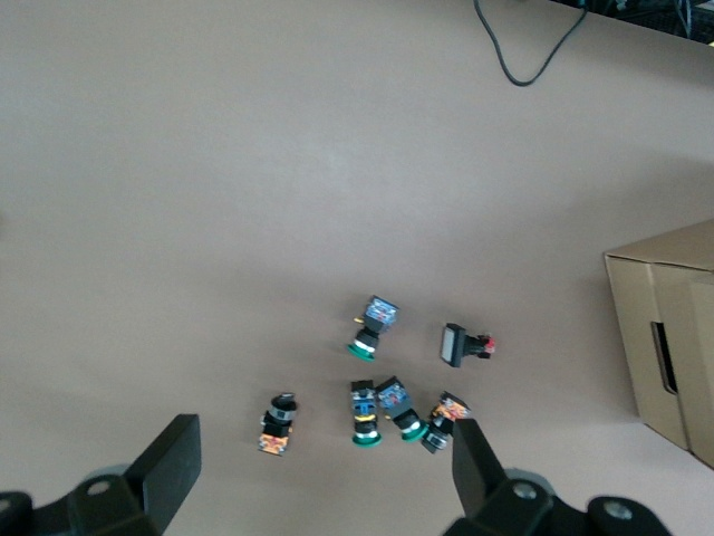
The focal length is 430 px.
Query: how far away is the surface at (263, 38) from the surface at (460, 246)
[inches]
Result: Approximately 14.0 in
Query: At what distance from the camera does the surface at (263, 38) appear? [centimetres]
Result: Approximately 52.5 cm
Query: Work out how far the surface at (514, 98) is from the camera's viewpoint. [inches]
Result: Approximately 21.2 in
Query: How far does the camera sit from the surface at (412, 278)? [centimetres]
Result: Approximately 55.9 cm
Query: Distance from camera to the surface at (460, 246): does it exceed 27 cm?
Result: Yep
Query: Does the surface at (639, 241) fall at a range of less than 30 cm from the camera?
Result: Nope
